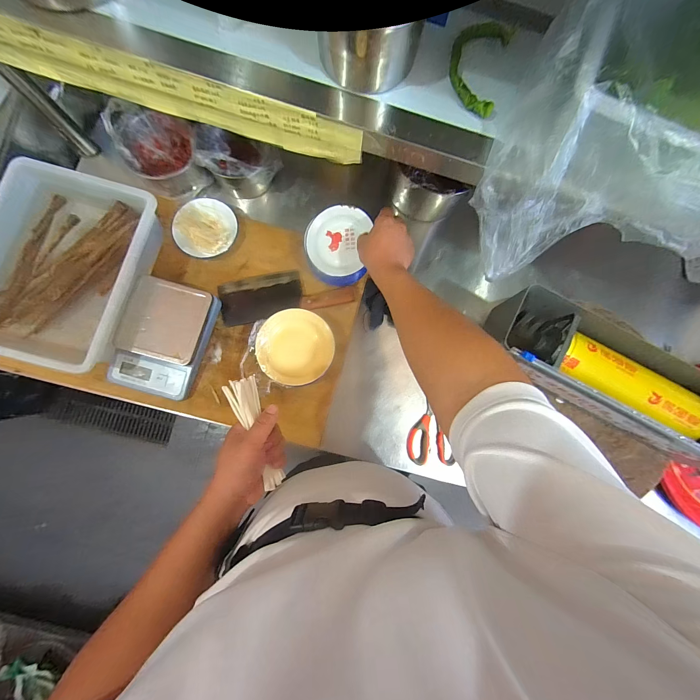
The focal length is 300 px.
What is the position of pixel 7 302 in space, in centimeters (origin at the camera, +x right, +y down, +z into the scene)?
(-65.1, -8.9, 56.7)

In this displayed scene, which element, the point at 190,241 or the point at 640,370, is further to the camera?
the point at 190,241

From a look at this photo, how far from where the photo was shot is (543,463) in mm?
221

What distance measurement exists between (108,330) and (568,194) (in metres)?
0.77

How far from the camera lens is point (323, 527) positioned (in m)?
0.31

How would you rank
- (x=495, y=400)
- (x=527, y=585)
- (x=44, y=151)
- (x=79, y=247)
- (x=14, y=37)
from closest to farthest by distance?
(x=527, y=585), (x=495, y=400), (x=14, y=37), (x=79, y=247), (x=44, y=151)

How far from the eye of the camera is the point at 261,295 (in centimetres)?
65.3

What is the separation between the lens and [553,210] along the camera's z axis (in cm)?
39.2

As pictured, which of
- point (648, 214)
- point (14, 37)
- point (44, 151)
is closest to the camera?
point (648, 214)

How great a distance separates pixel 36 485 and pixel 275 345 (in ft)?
4.82

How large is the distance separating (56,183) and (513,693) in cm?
95.7

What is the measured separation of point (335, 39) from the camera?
37.5cm

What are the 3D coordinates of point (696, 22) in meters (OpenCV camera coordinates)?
(0.364, -0.344, 0.313)

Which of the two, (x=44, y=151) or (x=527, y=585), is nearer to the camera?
(x=527, y=585)

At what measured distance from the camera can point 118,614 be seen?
31.2 centimetres

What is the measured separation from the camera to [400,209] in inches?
28.39

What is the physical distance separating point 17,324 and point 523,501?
851 millimetres

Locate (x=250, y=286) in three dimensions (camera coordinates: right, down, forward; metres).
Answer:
(-0.216, -0.138, 0.646)

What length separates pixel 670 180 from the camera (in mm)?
331

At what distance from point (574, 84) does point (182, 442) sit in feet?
5.50

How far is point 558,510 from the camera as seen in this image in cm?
20.3

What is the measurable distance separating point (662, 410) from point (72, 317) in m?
1.08

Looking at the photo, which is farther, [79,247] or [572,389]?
[79,247]
